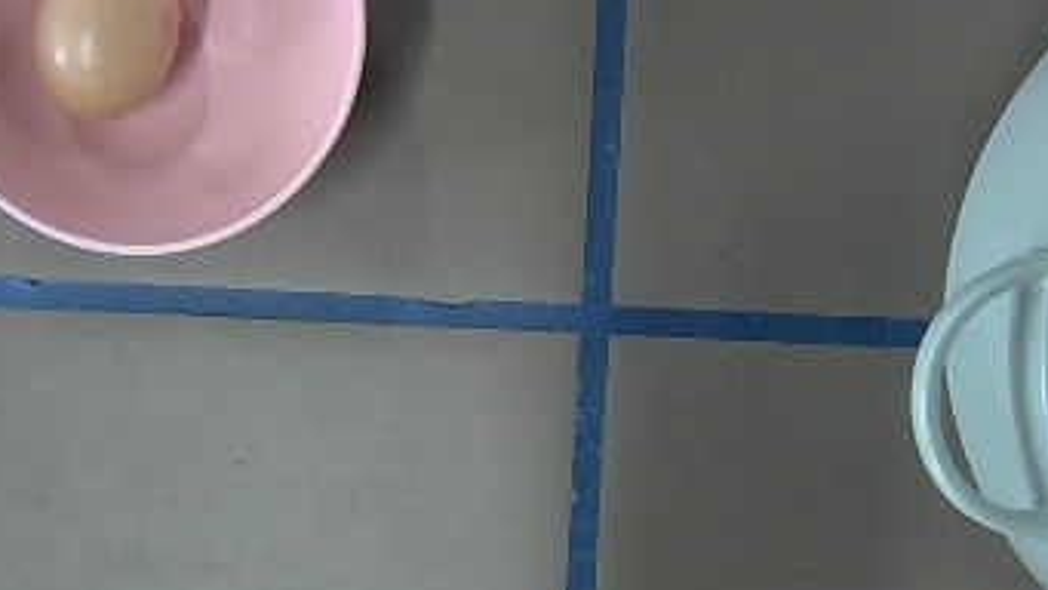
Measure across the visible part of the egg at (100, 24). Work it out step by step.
Real span ≈ 4.4 cm
Edges: (35, 24), (179, 24)
Span in the image = 179 - 35 = 144 px
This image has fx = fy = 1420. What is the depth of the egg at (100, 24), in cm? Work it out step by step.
Distance from the camera = focal length · real span / span in the image = 1420 · 4.4 / 144 = 43.4 cm
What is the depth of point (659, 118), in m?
0.469
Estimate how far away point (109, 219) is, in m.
0.431
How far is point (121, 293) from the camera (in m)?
0.478
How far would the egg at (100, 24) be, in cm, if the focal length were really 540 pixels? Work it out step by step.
Distance from the camera = focal length · real span / span in the image = 540 · 4.4 / 144 = 16.5 cm
